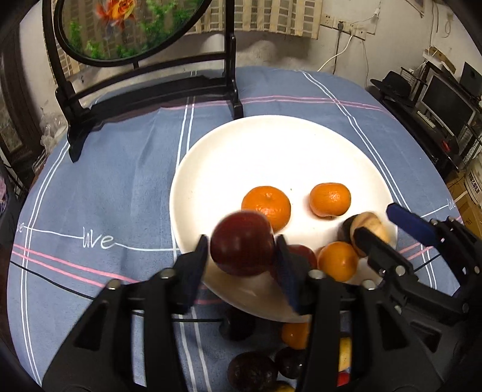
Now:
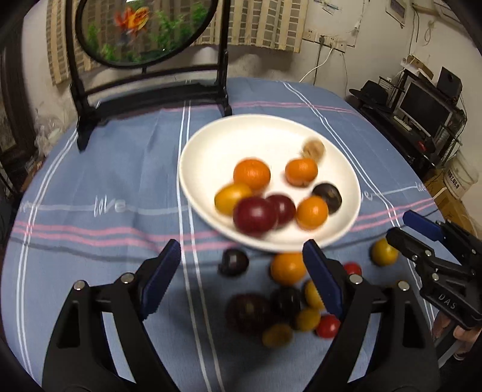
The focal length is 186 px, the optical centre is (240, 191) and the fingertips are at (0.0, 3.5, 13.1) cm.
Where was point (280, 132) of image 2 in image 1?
[302, 138]
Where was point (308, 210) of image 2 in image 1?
[335, 261]
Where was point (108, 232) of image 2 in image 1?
[95, 272]
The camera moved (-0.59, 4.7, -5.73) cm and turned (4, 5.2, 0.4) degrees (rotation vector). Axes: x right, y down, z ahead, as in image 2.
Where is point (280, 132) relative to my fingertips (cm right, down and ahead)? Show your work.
In image 1: (302, 138)
Lens distortion: small
Corrected for the turn = (302, 138) rotated by (-4, -5.2, -0.4) degrees = (283, 153)
Shift in y = 153 − 132 = 21 px
Pixels from centre = 153 − 191 = -38 px
Depth = (focal length × move down − pixels from centre × move ahead) / shift = (186 × 4.7 − (-38) × (-5.73)) / 21 = (874.2 − 217.74) / 21 = 656.46 / 21 = 31.3 cm
Right of the camera ≈ 6.9 cm
Down from the camera ≈ -10.4 cm
From the fingertips = (right, down, depth) − fingertips = (6.9, -10.4, 31.3) − (0.0, 3.5, 13.1) = (6.9, -13.9, 18.2) cm
If I closed now, would that point be between the fingertips? no
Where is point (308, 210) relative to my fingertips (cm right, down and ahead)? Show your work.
In image 1: (335, 261)
Lens distortion: too large to triangulate
Depth by eye ≈ 18.7 cm
Right of the camera ≈ 7.1 cm
Down from the camera ≈ 1.9 cm
From the fingertips = (right, down, depth) − fingertips = (7.1, 1.9, 18.7) − (0.0, 3.5, 13.1) = (7.1, -1.6, 5.6) cm
If I closed now, would that point be between the fingertips? no
